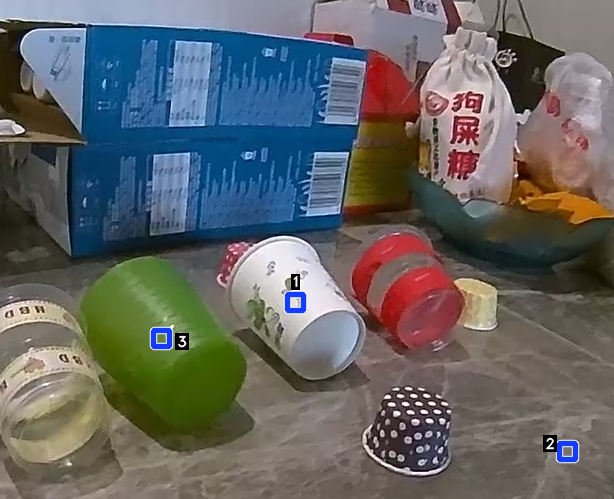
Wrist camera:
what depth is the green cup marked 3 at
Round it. 31 cm
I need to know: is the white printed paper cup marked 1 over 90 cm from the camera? no
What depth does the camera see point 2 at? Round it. 35 cm
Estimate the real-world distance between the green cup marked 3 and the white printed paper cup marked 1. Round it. 9 cm
